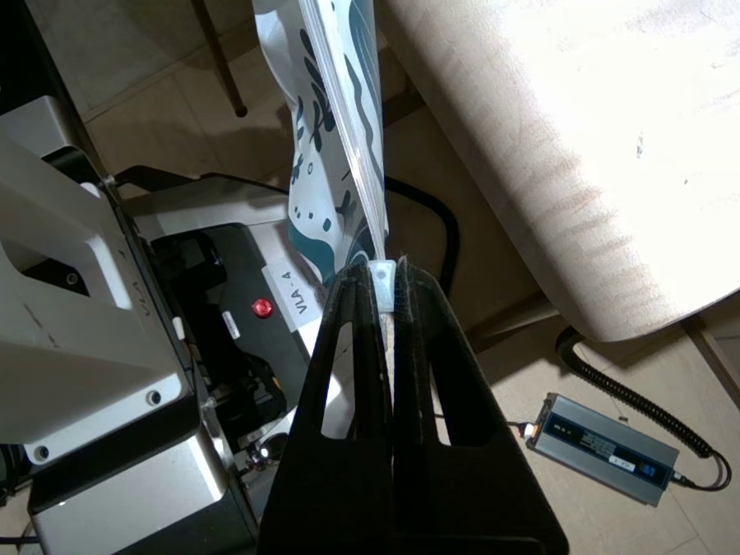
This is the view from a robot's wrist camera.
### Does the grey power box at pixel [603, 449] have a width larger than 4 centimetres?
yes

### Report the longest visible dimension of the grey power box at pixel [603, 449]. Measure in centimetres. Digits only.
23.0

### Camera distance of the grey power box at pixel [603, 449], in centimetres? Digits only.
89.1

